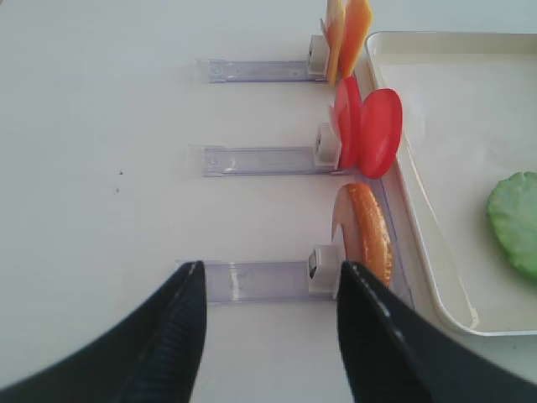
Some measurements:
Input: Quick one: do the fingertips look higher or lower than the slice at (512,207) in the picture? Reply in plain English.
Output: In the picture, the fingertips appear lower than the slice at (512,207).
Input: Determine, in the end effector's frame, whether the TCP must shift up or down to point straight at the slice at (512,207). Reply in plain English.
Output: In the gripper's own frame, pointing straight at the slice at (512,207) requires the gripper to move down.
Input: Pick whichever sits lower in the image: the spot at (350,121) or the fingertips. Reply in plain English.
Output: The fingertips are lower in the image.
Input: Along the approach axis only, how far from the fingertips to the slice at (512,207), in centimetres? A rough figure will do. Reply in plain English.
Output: The along-axis distance from the fingertips to the slice at (512,207) works out to 22 centimeters.
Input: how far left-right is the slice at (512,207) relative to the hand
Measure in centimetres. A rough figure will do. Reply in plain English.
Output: I need to move sideways to line up with the slice at (512,207), and the move is 21 centimeters to the right.
